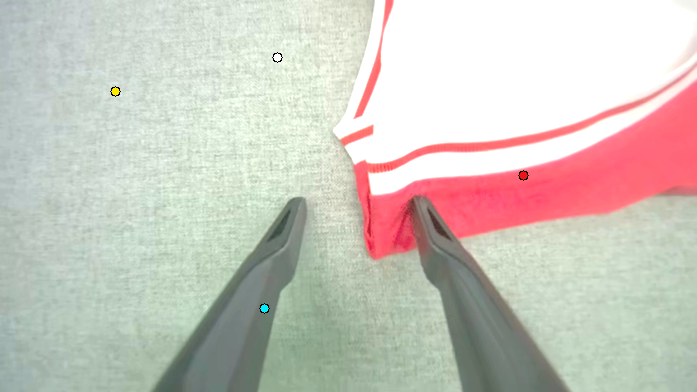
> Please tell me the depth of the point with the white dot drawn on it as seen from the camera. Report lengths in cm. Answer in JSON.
{"estimate_cm": 11.2}
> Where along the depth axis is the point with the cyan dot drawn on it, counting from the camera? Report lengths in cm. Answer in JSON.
{"estimate_cm": 6.9}
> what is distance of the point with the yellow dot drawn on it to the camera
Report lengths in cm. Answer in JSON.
{"estimate_cm": 11.4}
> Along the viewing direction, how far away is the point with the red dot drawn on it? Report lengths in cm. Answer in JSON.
{"estimate_cm": 9.6}
